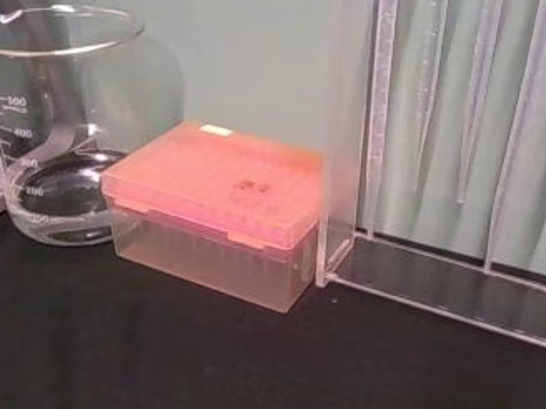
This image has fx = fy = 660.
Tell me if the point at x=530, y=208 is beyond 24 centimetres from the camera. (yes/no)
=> Yes.
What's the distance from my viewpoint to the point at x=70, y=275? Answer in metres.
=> 0.370 metres.
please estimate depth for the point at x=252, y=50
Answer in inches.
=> Somewhere near 15.5 inches.
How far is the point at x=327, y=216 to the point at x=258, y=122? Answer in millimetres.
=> Roughly 98 millimetres in a straight line.
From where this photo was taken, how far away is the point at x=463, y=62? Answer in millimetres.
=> Roughly 333 millimetres from the viewpoint.
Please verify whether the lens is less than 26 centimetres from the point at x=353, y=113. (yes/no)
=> No.
